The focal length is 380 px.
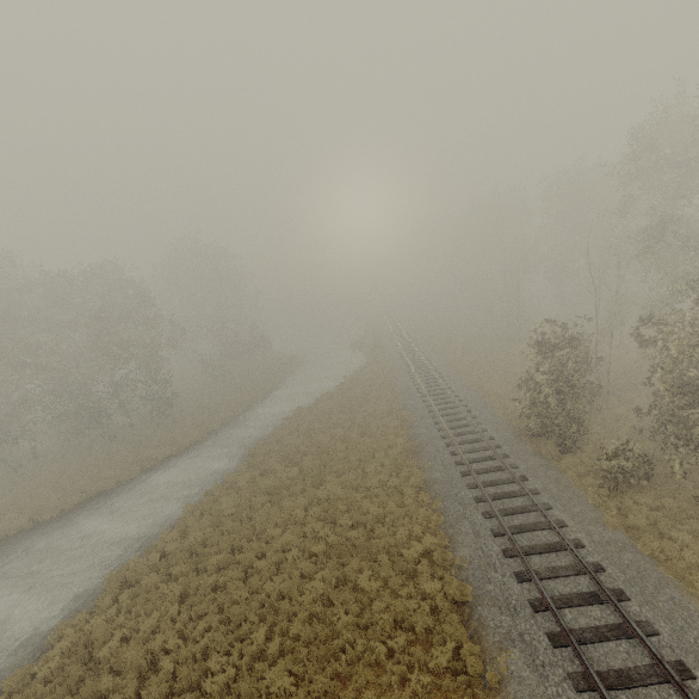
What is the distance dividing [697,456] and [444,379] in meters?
18.1

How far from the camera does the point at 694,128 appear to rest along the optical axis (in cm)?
2197

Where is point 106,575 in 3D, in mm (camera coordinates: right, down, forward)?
(-10333, 9637, 15903)

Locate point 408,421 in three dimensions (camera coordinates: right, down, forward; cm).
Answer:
(371, 463, 2427)

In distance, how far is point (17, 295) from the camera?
2810cm

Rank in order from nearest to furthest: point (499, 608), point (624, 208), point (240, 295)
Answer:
point (499, 608) < point (624, 208) < point (240, 295)

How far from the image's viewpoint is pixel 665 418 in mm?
15628

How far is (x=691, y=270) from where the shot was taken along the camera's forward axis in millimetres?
20329

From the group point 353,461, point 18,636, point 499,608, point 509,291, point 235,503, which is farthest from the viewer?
point 509,291

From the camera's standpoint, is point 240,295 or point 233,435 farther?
point 240,295

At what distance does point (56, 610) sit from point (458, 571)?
50.4 feet

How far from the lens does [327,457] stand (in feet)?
70.4

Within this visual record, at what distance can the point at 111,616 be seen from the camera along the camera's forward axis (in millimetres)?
13267

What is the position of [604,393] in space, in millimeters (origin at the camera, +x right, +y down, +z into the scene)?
(15444, 2696, 23547)

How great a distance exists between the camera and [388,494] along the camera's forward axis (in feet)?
59.0

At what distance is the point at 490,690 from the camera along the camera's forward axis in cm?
902

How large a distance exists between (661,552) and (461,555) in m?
6.09

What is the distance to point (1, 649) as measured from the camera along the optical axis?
13144 mm

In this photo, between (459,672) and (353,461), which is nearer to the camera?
(459,672)
